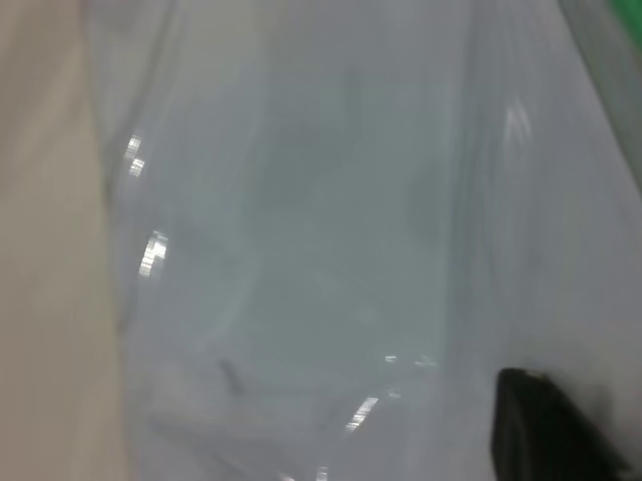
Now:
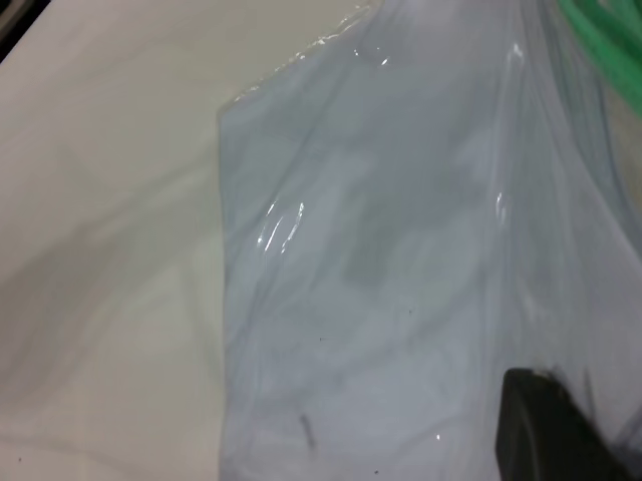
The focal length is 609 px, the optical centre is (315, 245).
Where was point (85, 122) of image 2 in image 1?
out of view
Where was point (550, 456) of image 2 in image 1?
on the gripper
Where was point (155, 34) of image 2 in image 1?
out of view
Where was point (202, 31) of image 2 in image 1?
out of view
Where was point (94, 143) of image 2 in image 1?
out of view
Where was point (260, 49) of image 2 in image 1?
out of view
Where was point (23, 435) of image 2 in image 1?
out of view
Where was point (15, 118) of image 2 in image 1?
out of view
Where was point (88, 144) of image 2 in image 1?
out of view
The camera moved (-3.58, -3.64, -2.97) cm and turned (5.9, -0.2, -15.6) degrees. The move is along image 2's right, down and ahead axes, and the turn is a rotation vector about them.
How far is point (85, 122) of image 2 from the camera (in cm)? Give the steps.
Match in image 1: out of view, so can't triangulate
Depth by eye ≈ 50.1 cm
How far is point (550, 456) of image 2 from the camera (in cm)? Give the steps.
Match in image 1: it moves with the camera, so can't triangulate
Depth by eye ≈ 9.2 cm
